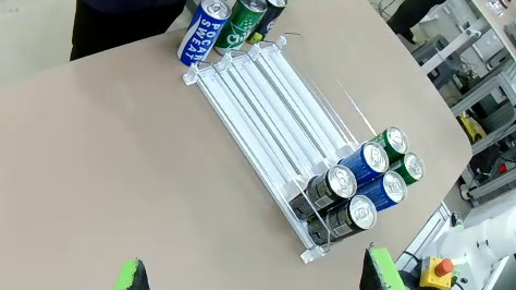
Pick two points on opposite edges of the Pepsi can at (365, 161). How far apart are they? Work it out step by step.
Physical span ≈ 5.0 cm
Endpoints: (356, 150), (377, 176)
Span in pixels = √((377 − 356)² + (176 − 150)²) = 33 px
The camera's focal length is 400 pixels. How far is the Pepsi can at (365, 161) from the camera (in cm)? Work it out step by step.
Distance from the camera = focal length × physical span / span in pixels = 400 × 5.0 / 33 = 60.6 cm
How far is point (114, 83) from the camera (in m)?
0.619
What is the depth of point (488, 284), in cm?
92.3
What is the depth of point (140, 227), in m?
0.542
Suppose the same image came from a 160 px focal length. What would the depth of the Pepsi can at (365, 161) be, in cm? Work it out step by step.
Distance from the camera = focal length × physical span / span in pixels = 160 × 5.0 / 33 = 24.2 cm
